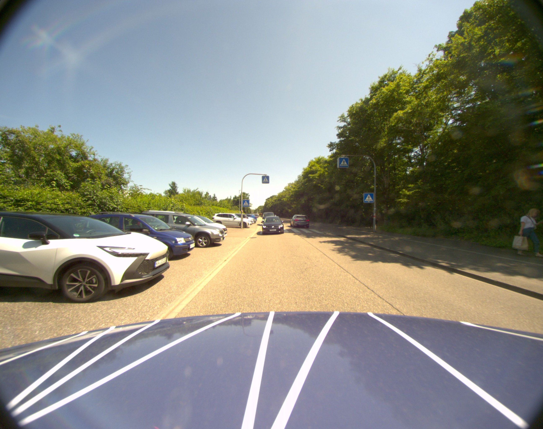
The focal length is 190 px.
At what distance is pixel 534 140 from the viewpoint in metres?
7.08

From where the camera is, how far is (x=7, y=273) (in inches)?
123

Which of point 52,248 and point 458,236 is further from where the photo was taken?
point 458,236

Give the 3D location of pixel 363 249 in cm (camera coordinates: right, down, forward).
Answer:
(465, 168, 974)

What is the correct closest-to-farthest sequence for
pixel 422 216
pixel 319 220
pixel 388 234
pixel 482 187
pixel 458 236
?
pixel 482 187 < pixel 458 236 < pixel 422 216 < pixel 388 234 < pixel 319 220

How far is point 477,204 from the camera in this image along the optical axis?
381 inches

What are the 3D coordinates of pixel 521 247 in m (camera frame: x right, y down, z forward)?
(8.27, 1.02, 6.33)

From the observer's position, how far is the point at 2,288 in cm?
312

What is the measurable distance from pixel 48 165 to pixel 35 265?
41.3 feet

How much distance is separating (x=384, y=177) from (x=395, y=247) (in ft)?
35.4

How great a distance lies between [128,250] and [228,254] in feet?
15.5

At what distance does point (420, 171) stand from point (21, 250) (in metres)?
17.8

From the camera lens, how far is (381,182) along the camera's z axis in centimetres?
1871

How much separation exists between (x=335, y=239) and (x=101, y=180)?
15922mm

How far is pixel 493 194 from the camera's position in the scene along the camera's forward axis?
8.55 metres

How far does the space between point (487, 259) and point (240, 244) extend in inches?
413

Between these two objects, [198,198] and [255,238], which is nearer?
[255,238]

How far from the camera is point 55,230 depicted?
14.1ft

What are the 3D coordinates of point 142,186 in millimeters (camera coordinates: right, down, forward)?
(-10438, -2369, 15262)

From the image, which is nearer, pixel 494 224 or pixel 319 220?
pixel 494 224

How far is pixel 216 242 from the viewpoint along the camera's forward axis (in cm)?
912

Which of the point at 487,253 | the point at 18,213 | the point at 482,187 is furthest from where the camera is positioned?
the point at 482,187

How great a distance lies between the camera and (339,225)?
26.2 meters
